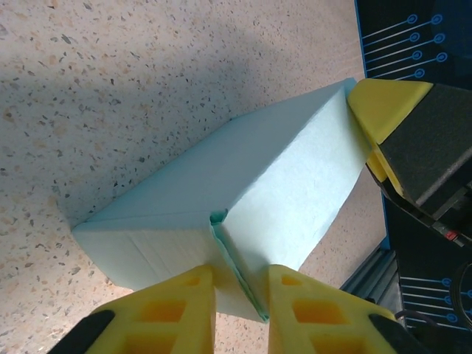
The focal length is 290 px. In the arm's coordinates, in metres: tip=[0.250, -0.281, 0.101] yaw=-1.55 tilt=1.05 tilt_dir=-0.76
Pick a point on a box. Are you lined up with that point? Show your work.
Box: at (243, 184)
Spot straight below the gripper: (239, 282)
Gap right in the picture ≈ -0.001 m
Gap up in the picture ≈ 0.031 m
Picture right, in the arm's axes = (cos(yaw), sin(yaw)) = (cos(-1.55), sin(-1.55)) = (0.021, -1.000)
Picture up, in the arm's axes = (-sin(yaw), cos(yaw)) = (1.000, 0.021)
Move = gap right × picture right + gap up × picture up = -0.001 × (0.021, -1.000) + 0.031 × (1.000, 0.021) = (0.031, 0.002) m
Goal = tip + move = (0.250, -0.281) + (0.031, 0.002) = (0.281, -0.279) m
Length of the move = √(0.031² + 0.002²) = 0.031 m
Lined up (within 0.02 m)? 0.031 ≥ 0.02, so no
